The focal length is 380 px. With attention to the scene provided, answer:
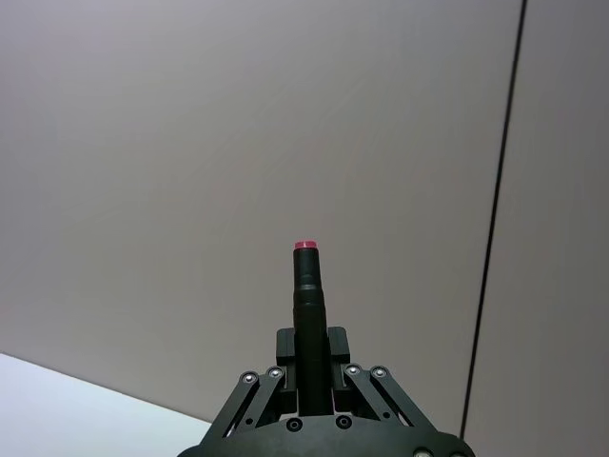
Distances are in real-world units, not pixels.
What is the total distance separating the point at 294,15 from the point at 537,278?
36.4cm

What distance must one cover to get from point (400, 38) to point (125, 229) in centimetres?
42.1

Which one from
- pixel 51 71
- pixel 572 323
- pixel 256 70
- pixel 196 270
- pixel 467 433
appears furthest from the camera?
pixel 51 71

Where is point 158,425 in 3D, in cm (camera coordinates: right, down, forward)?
(-18.6, 25.3, 47.9)

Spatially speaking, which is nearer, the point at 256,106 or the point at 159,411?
the point at 256,106

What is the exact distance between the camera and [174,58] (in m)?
0.466

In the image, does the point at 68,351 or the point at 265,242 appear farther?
the point at 68,351

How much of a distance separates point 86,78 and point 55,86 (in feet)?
0.204

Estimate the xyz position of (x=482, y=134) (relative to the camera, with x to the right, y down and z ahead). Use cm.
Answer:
(17.0, -8.9, 35.0)

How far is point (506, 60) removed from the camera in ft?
1.110

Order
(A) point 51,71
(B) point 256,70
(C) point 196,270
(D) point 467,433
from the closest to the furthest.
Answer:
(D) point 467,433 → (B) point 256,70 → (C) point 196,270 → (A) point 51,71

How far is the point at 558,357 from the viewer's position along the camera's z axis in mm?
343

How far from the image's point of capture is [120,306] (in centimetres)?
53.5

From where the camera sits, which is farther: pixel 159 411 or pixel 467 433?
pixel 159 411

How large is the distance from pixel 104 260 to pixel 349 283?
36.2cm

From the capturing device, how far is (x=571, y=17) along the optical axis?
12.48 inches

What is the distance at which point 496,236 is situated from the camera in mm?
353

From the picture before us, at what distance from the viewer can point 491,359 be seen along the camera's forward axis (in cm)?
36.4

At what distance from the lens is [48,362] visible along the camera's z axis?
600 millimetres

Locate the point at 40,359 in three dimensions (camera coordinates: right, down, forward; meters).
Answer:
(-0.428, 0.213, 0.606)

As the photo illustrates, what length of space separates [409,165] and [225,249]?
240 millimetres

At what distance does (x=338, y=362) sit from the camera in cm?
14.3

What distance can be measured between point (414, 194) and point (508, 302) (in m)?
0.136
